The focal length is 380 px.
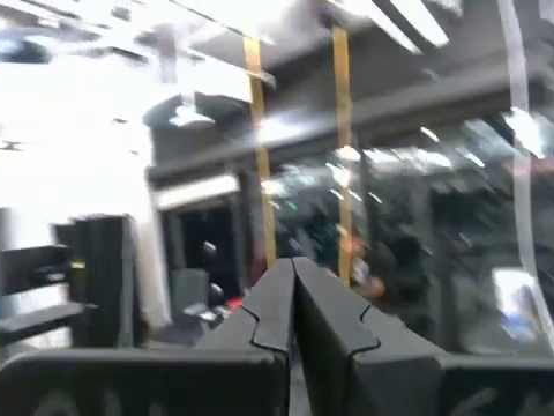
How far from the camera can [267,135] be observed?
4.118 meters

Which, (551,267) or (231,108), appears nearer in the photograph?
(551,267)

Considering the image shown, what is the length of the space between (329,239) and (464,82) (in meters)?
1.791

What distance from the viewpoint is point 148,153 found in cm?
468.1

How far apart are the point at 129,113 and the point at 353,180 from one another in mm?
2577

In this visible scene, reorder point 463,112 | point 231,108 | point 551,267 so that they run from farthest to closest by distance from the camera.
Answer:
point 231,108
point 463,112
point 551,267

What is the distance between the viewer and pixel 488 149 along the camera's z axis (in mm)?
3219

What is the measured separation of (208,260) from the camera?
177.95 inches

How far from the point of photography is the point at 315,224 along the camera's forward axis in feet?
12.820

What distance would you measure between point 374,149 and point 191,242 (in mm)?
2454

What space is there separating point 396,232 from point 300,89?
1.720 meters

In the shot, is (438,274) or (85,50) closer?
(438,274)

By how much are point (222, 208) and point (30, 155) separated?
83.75 inches

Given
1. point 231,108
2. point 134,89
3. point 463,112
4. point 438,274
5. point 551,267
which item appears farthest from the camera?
point 231,108

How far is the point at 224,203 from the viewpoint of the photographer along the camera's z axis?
14.468 feet

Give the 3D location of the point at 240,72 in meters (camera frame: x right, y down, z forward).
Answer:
(-0.399, -1.466, 4.030)

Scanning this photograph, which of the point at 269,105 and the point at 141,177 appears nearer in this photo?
the point at 269,105

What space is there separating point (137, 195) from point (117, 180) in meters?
0.311

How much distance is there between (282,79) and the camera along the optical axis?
13.091 ft

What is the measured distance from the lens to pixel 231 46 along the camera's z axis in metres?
3.431

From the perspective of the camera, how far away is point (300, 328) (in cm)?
8.8

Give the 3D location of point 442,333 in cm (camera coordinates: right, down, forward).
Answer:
(51.9, 39.5, 121.4)

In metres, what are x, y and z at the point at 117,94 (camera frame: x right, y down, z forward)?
(-1.691, -1.203, 3.821)
